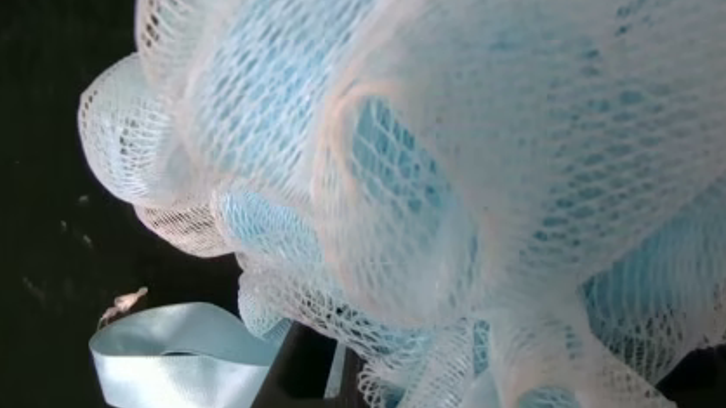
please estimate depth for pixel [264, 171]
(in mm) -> 77 millimetres
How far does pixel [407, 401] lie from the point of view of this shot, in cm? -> 7.9 centimetres
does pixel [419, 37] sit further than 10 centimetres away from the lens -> No
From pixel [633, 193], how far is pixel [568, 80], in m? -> 0.015 metres
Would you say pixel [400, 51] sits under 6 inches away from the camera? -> Yes
